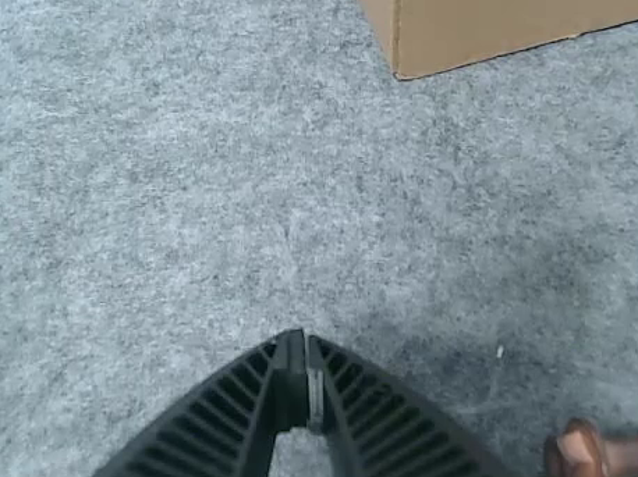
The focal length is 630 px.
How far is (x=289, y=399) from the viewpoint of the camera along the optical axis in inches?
4.55

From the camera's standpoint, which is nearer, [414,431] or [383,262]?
[414,431]

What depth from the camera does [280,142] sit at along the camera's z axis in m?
0.214

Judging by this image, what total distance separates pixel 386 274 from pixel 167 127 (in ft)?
0.308

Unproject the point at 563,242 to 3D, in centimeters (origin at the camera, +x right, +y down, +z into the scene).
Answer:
(7.4, 0.1, 18.8)

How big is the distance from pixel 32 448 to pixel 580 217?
0.170 m

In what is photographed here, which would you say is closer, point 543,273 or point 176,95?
point 543,273

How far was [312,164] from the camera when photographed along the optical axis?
208 mm

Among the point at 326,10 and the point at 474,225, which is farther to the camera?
the point at 326,10

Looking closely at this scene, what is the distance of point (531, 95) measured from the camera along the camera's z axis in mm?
215

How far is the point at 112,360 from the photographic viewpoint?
7.16 inches

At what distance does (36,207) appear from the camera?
0.684 ft

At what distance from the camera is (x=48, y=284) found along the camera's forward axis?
19.5 cm

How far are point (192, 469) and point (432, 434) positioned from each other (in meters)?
0.035

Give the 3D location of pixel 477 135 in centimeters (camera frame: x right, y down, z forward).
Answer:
(5.3, -3.5, 20.9)

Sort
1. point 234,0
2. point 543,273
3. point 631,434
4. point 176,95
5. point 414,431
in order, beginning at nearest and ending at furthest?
point 414,431 < point 631,434 < point 543,273 < point 176,95 < point 234,0

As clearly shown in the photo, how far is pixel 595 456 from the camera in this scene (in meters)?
0.144

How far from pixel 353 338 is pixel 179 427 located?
8.7 centimetres

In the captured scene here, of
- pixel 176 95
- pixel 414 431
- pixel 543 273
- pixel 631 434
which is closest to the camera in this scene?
pixel 414 431

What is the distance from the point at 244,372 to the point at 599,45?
0.184m

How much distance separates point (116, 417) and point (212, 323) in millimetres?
36

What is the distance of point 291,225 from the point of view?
198 millimetres

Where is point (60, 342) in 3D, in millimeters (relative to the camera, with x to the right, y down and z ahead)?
(-75, 30, 186)
